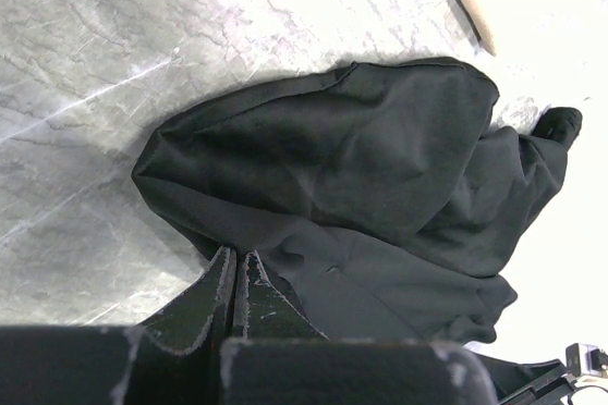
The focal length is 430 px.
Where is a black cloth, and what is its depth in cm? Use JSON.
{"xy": [366, 178], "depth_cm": 28.0}
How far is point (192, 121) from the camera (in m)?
0.199
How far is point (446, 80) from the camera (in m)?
0.272
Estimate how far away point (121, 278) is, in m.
0.222
